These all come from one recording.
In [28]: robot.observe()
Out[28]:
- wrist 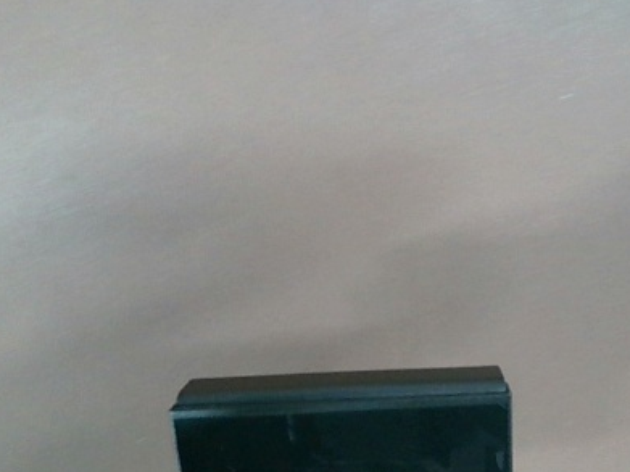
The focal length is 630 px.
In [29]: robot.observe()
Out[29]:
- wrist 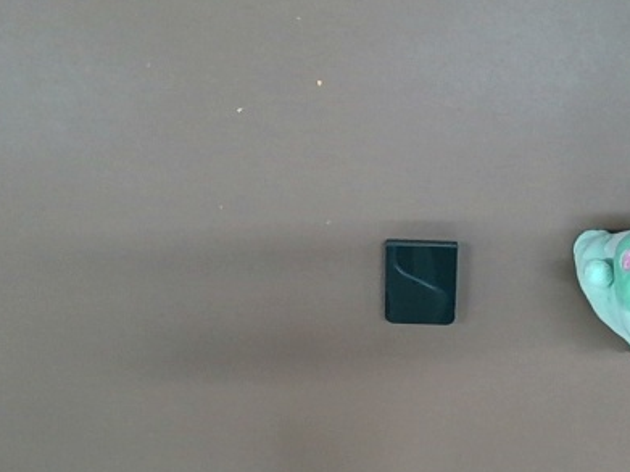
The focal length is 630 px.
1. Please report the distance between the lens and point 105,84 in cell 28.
20.7 centimetres
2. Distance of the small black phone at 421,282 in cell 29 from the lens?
60.9 centimetres
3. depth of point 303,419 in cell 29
67.4 centimetres
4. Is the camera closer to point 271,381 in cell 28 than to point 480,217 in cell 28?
yes
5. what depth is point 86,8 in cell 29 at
64.9 centimetres
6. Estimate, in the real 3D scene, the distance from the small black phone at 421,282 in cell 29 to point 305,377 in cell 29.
16.6 centimetres
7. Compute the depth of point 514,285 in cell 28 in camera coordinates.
21.0 centimetres
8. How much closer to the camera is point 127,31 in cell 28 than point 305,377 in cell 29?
46.3 centimetres
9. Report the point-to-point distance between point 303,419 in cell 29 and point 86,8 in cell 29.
46.5 centimetres
